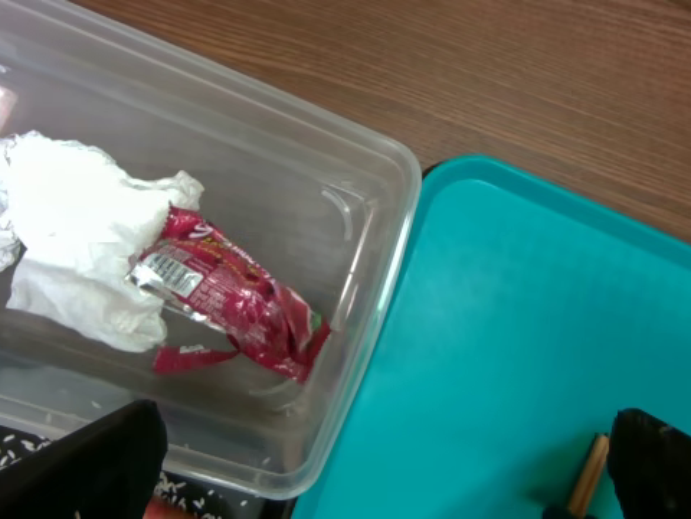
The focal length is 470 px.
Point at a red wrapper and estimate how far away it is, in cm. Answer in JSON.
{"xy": [196, 268], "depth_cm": 25.0}
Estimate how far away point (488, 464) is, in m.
0.342
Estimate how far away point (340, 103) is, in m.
0.337
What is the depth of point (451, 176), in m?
0.338
